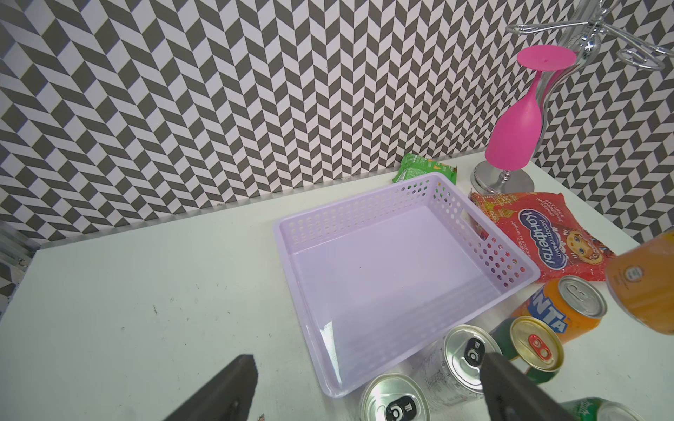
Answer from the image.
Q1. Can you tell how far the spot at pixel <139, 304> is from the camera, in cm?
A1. ~36.8 cm

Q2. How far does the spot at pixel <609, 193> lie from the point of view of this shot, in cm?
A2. ~59.3 cm

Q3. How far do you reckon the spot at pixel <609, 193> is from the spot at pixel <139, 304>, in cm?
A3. ~101.5 cm

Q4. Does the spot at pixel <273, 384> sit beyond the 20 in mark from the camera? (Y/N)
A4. N

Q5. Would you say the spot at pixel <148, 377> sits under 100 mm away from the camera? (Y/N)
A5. N

